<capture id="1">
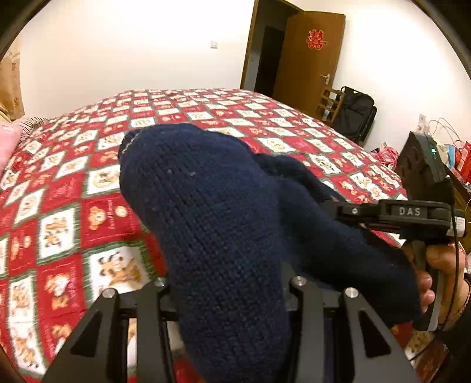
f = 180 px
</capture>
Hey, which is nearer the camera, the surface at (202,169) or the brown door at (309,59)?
The surface at (202,169).
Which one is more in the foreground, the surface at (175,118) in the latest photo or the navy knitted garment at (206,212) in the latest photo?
The navy knitted garment at (206,212) in the latest photo.
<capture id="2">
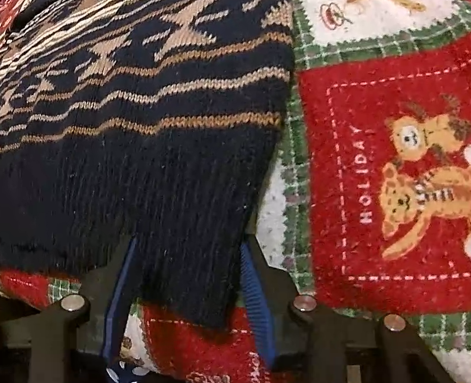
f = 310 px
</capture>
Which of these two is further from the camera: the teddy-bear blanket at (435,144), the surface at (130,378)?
The surface at (130,378).
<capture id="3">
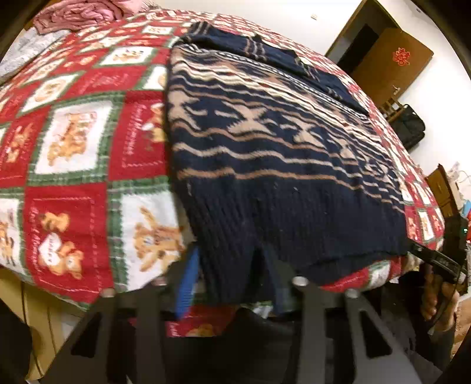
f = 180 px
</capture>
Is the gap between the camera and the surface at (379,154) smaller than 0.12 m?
No.
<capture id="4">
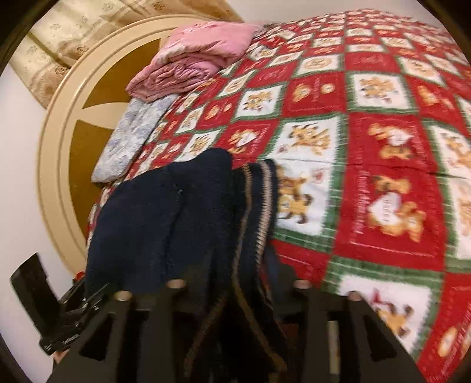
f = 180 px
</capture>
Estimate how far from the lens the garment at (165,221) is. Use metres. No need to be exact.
Roughly 0.15 m.
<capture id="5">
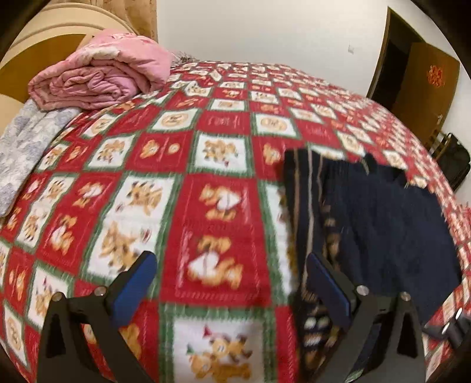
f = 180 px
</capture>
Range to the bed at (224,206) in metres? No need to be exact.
Roughly 0.19 m.
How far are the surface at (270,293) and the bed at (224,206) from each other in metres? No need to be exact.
Roughly 0.10 m.
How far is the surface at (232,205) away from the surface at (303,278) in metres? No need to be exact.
Roughly 0.10 m.
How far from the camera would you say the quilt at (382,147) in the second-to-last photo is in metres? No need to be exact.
Roughly 0.12 m.
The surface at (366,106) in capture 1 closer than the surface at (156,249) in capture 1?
No.
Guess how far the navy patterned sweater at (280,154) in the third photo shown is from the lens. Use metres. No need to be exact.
Roughly 0.14 m.
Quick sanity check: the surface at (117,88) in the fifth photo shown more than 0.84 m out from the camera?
No.
